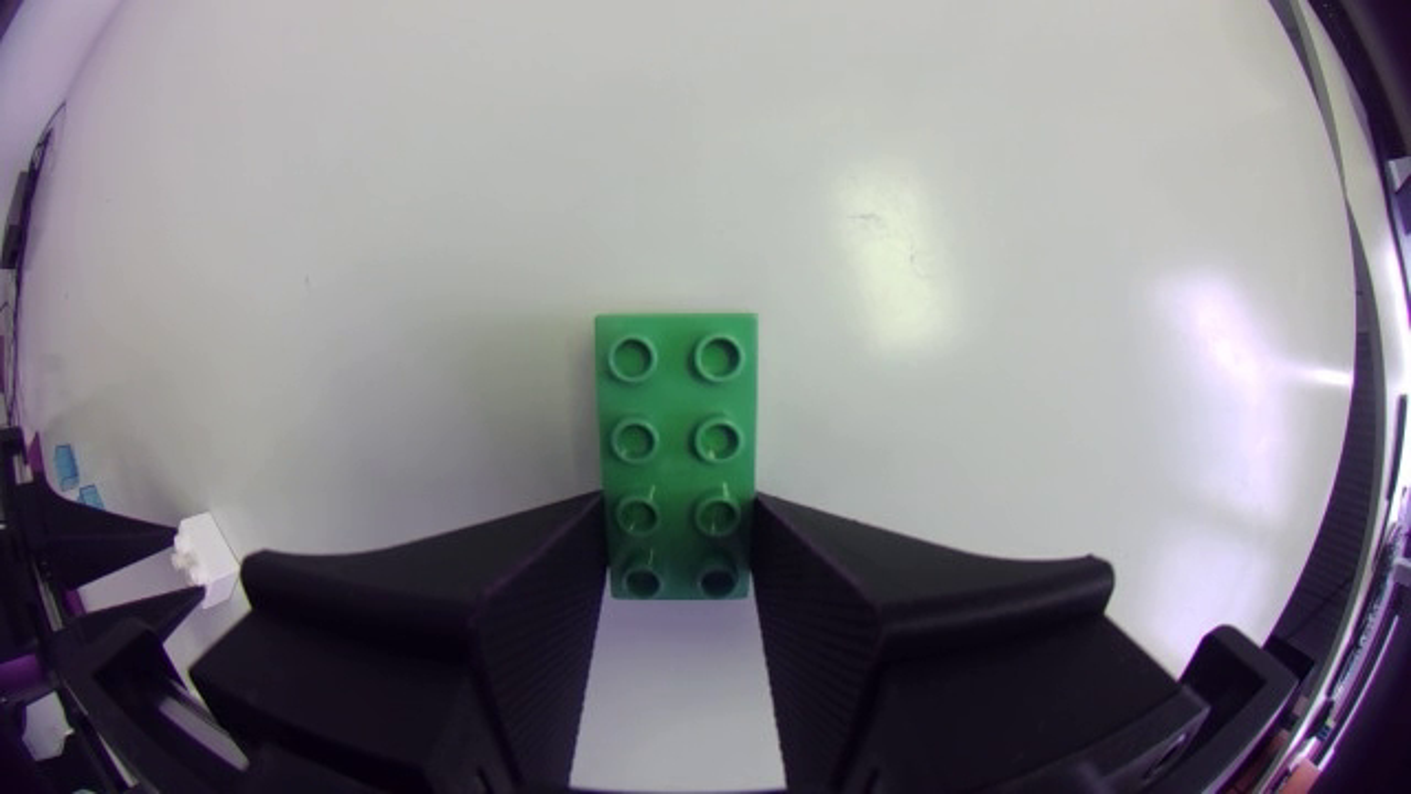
Planning a pinch grasp on the large green two-by-four brick: how wide is it? Round it. Don't use digits.
three centimetres

Compute the depth of the large green two-by-four brick in camera coordinates. Round it. Don't use digits.
eleven centimetres

